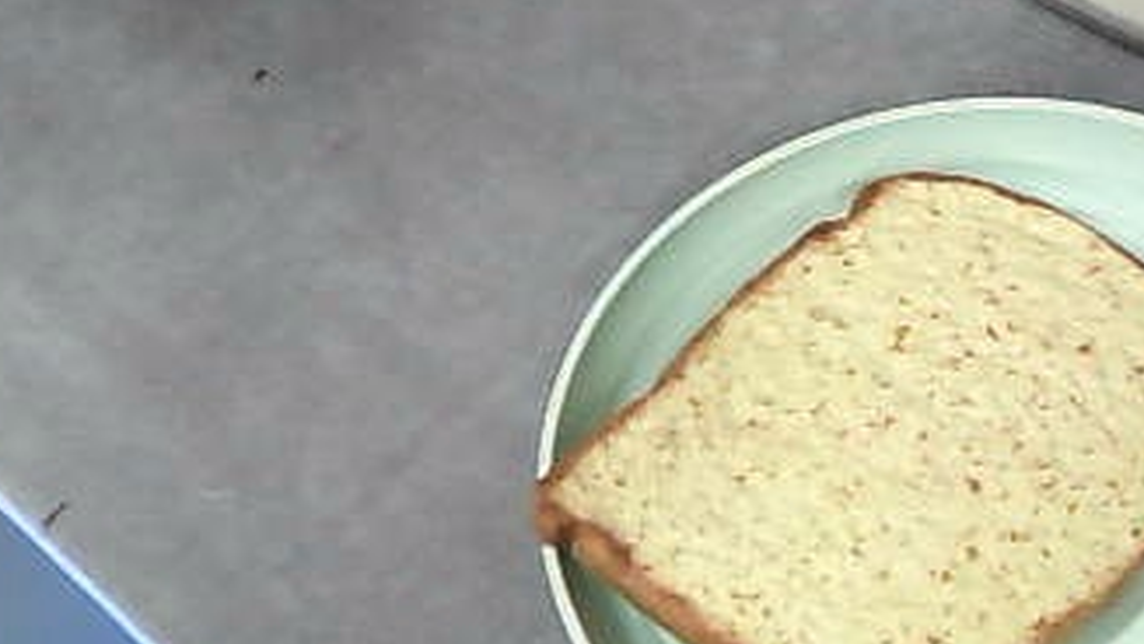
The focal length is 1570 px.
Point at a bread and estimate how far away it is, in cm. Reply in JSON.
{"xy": [942, 425], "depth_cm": 36.2}
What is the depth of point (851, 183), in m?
0.40
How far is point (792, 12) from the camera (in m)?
0.45
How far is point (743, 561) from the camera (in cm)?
35.6
